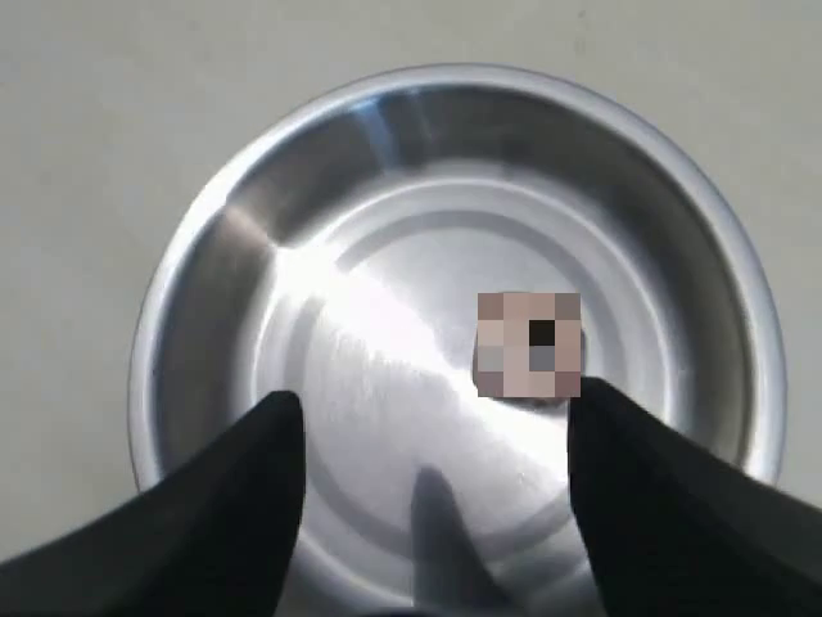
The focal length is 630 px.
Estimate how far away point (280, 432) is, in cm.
10.2
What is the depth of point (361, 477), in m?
0.21
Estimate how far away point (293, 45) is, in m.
0.27
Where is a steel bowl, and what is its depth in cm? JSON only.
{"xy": [324, 269], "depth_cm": 23.1}
